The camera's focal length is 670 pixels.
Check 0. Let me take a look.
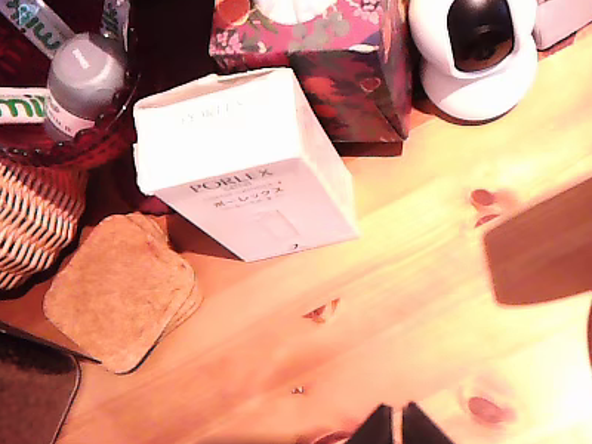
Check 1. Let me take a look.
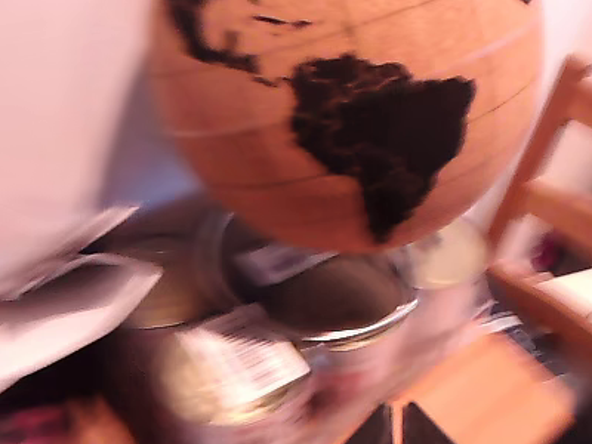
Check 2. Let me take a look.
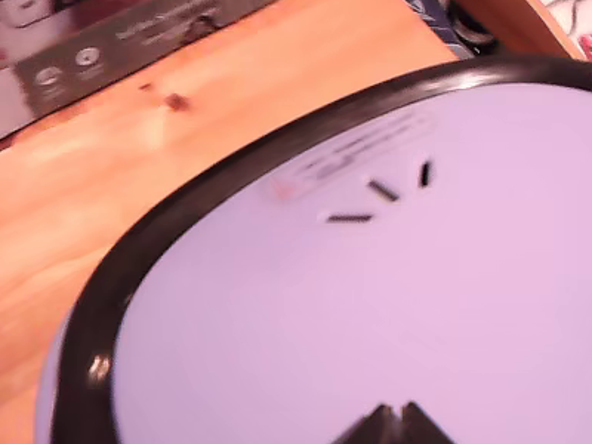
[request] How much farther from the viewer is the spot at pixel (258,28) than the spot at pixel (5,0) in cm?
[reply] approx. 14.6 centimetres
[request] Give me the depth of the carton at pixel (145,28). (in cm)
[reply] approx. 47.4 centimetres
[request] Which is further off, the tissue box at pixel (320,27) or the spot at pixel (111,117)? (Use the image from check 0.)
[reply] the spot at pixel (111,117)
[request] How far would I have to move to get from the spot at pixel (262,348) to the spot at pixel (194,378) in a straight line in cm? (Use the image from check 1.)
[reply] approx. 5.5 centimetres
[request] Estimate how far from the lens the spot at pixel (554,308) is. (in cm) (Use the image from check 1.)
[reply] approx. 75.0 centimetres
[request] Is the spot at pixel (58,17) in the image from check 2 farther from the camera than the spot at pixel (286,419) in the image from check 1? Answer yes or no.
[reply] no
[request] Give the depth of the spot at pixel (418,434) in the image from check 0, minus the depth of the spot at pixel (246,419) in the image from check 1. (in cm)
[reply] -36.0 centimetres
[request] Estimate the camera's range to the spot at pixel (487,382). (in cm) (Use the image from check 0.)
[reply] approx. 44.6 centimetres
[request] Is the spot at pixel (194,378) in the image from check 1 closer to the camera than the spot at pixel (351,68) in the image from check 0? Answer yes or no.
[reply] no
